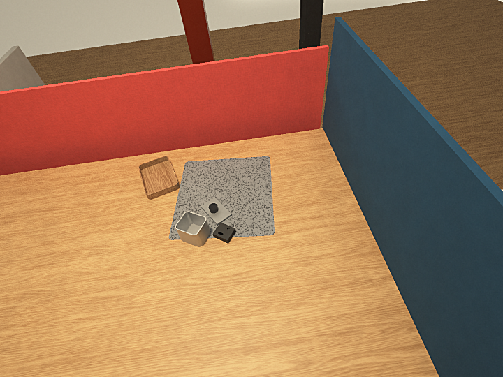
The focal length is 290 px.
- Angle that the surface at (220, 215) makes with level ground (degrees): 1 degree
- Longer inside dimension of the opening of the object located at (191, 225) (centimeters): 8.6 centimeters
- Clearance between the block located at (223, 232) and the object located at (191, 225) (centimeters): 2.0 centimeters
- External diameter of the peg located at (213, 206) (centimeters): 3.5 centimeters
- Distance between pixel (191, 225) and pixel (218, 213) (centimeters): 11.2 centimeters
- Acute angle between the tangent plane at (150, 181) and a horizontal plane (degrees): 0 degrees
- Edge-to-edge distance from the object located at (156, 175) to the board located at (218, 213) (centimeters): 15.4 centimeters
